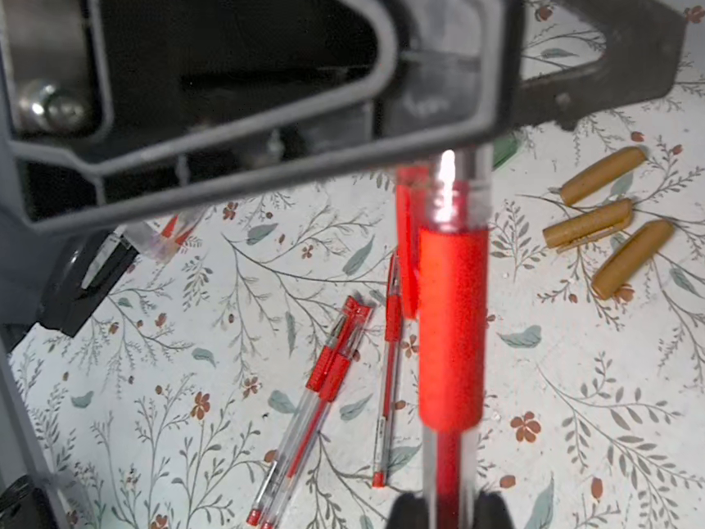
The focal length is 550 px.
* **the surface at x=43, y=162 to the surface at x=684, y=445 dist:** 296 millimetres.
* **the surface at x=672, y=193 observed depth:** 312 millimetres.
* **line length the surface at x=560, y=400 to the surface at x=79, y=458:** 395 millimetres.
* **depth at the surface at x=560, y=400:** 308 millimetres.
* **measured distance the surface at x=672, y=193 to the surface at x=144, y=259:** 471 millimetres.
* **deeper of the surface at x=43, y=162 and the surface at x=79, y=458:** The surface at x=79, y=458.
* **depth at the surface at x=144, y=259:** 574 millimetres.
